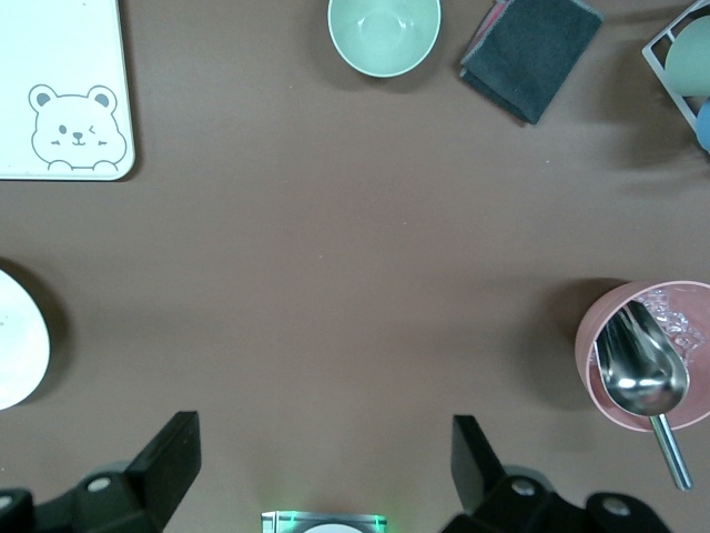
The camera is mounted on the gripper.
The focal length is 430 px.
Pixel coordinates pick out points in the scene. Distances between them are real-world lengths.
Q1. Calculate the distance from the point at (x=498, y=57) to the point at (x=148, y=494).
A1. 529mm

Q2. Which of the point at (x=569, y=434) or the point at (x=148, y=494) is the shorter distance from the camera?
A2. the point at (x=148, y=494)

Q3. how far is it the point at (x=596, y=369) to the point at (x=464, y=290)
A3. 192mm

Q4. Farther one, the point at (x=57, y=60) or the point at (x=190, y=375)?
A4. the point at (x=190, y=375)

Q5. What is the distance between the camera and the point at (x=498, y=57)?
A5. 489mm

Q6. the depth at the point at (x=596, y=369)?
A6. 542mm

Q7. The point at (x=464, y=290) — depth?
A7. 579mm

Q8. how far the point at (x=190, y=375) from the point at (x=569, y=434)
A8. 559mm

